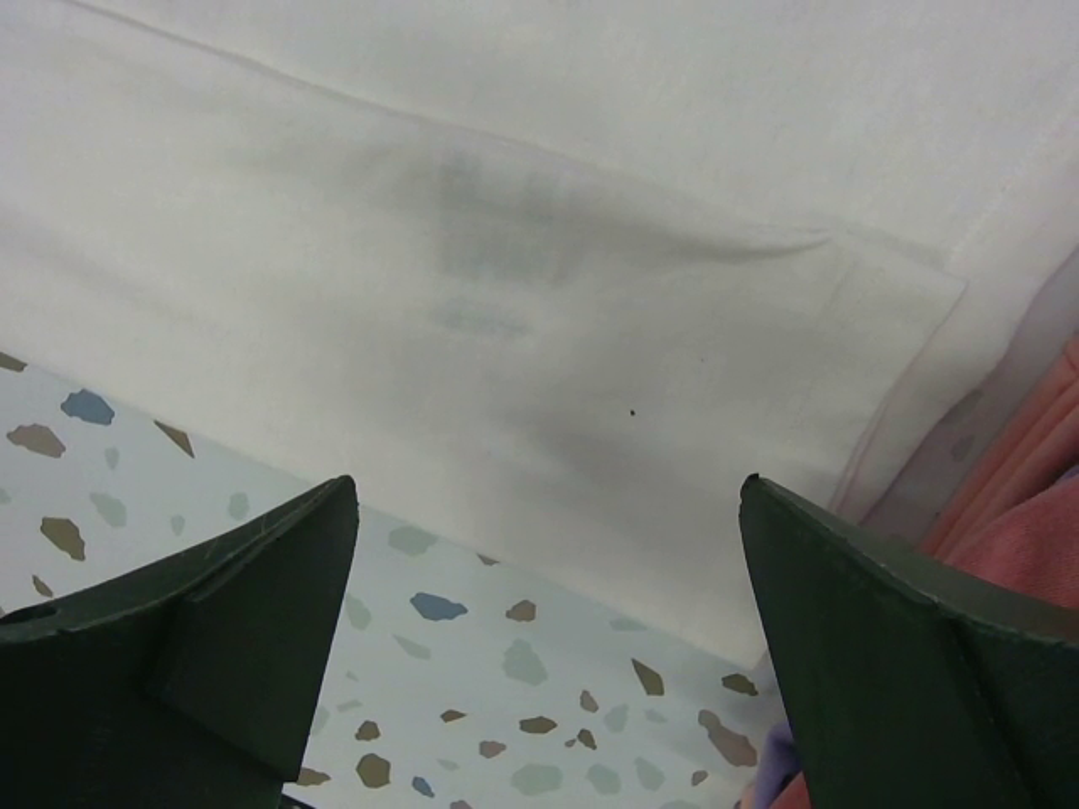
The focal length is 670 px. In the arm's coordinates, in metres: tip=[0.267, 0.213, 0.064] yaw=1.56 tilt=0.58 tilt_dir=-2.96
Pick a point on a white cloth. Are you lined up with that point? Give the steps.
White cloth: at (548, 354)
Going straight down, the gripper lands at: (570, 421)
Offset right in the image ≈ -0.006 m
Offset up in the image ≈ 0.020 m
Image right, in the arm's axes = (cos(yaw), sin(yaw)) = (cos(1.56), sin(1.56)) = (0.011, 1.000)
Image up, in the arm's axes = (-sin(yaw), cos(yaw)) = (-1.000, 0.011)
Move = offset right × image right + offset up × image up = -0.006 × (0.011, 1.000) + 0.020 × (-1.000, 0.011) = (-0.020, -0.006) m
New position = tip + move = (0.267, 0.213) + (-0.020, -0.006) = (0.247, 0.207) m
Distance to move = √((-0.020)² + (-0.006)²) = 0.021 m
Lined up (within 0.02 m)? 0.021 ≥ 0.02, so no
